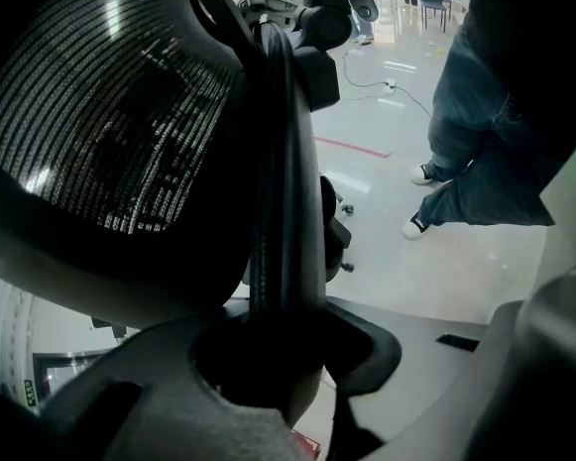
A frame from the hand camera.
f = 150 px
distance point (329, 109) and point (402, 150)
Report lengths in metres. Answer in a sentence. The actual distance between point (329, 109) and point (402, 150) is close to 0.791 metres.
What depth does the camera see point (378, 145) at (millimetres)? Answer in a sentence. Seen from the camera, point (378, 145) lies at a depth of 920 millimetres.
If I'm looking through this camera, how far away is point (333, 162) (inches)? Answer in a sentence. Along the camera's viewing axis, point (333, 162) is 42.3 inches out.
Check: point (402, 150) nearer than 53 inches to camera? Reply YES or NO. YES
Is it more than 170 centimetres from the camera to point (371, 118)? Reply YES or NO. NO
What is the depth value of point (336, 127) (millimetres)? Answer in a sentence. Point (336, 127) is at a depth of 1098 millimetres.
